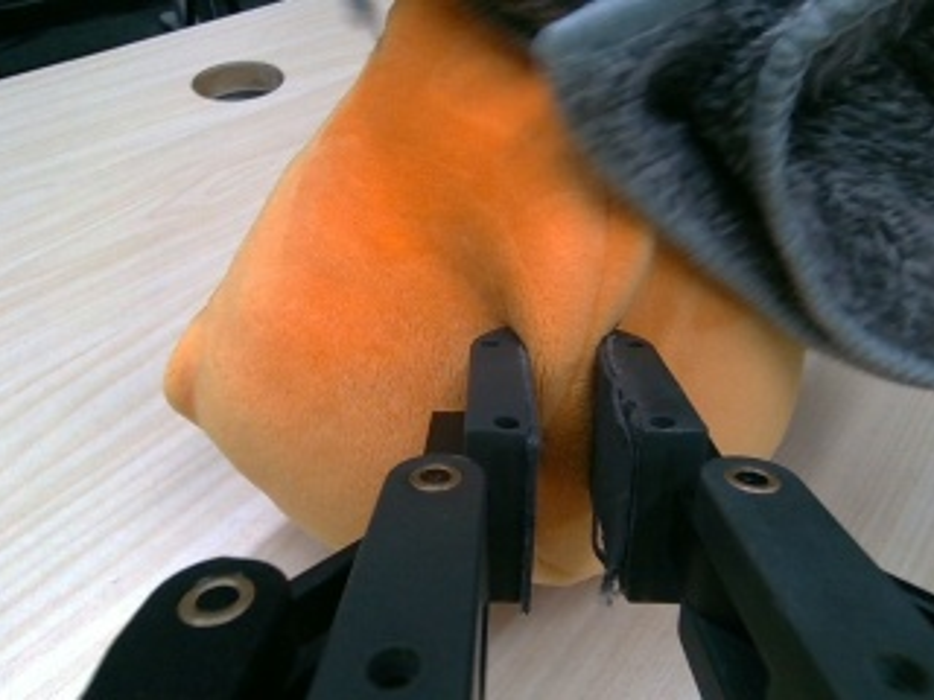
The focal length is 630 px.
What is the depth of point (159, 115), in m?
0.323
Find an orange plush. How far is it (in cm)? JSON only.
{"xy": [445, 228], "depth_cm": 9.9}
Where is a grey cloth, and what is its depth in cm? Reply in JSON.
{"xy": [786, 123], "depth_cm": 9.8}
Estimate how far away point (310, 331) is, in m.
0.105
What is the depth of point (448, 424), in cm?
8.8
